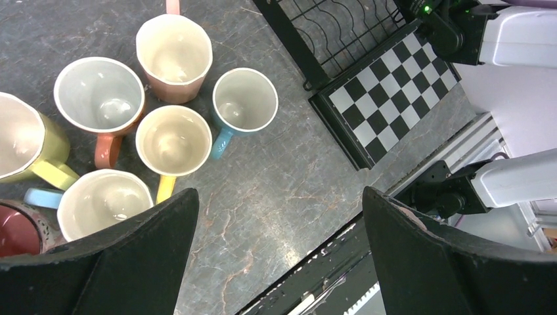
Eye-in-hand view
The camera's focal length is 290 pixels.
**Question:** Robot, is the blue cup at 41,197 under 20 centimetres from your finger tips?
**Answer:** No

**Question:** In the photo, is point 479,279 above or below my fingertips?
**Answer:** Below

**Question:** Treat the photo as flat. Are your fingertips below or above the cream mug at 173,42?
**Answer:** Below

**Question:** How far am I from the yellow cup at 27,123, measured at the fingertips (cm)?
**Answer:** 30.4

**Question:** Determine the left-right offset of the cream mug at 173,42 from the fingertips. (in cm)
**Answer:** left by 13.4

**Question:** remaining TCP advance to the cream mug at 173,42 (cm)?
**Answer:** 25.8

